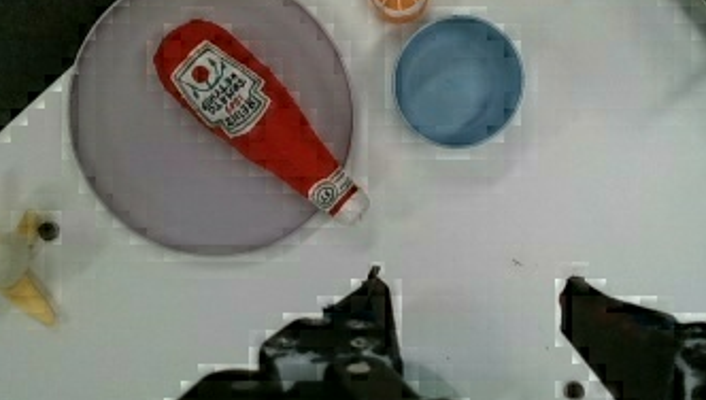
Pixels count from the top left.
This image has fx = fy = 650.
- Could you estimate how far the pale lilac plate located at (137, 184) is from the camera? [inches] Return JSON.
- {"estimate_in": 23.0}
- Which lies at the greater depth: the point at (258, 394) or the blue bowl located at (460, 79)? Return JSON.
- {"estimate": "blue bowl located at (460, 79)"}
- So how far away from us is the ketchup located at (254, 120) in this picture? [inches] Return JSON.
- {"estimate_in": 20.8}
